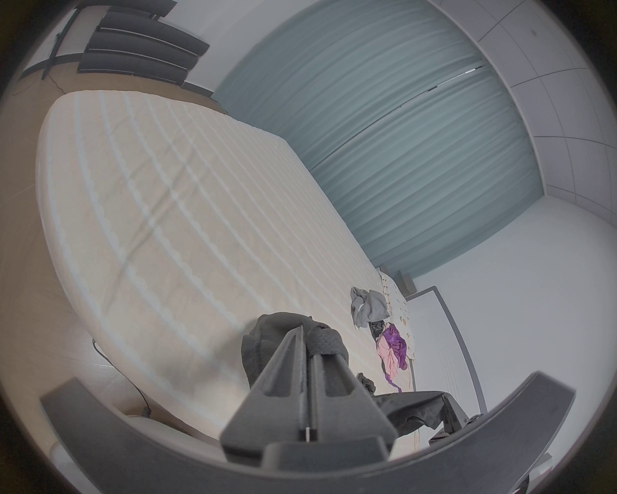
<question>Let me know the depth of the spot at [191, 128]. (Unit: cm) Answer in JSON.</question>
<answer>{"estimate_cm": 38.6}</answer>
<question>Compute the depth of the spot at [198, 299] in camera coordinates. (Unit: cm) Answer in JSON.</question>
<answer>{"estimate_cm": 23.1}</answer>
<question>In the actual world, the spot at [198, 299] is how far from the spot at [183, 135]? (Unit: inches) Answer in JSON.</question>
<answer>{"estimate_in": 18.0}</answer>
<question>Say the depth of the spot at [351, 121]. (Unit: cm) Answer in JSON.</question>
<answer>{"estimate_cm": 130.0}</answer>
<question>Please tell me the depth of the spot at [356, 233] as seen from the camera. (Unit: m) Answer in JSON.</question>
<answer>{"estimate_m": 1.746}</answer>
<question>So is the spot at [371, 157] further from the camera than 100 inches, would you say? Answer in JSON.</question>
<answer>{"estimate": false}</answer>
